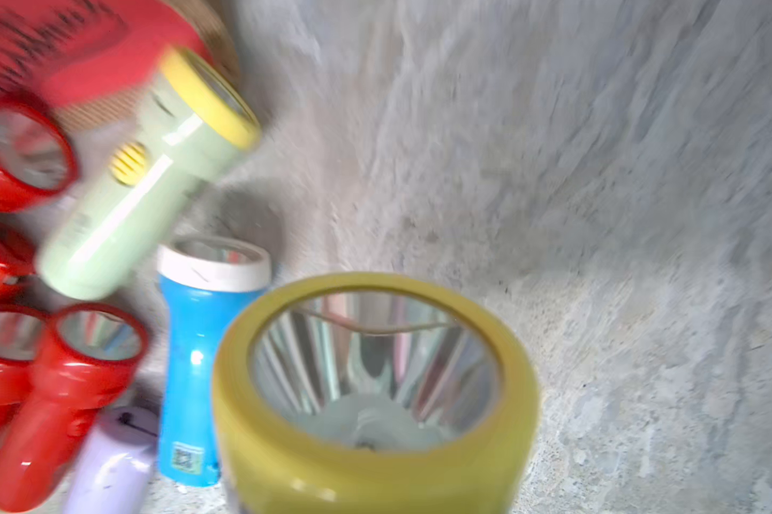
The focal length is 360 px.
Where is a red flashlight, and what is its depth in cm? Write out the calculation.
Position in the image: (92, 346)
Endpoints: (13, 512), (110, 306)
Size in pixels = sqrt((110 - 13)^2 + (512 - 306)^2) = 228 px
Physical size ≈ 12.1 cm
Depth = focal length * physical size / size in pixels = 360 * 12.1 / 228 = 19.1 cm
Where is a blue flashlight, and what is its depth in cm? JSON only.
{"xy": [214, 272], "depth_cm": 15.5}
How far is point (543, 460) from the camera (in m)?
0.187
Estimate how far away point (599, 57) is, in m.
0.162
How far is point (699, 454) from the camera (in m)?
0.176
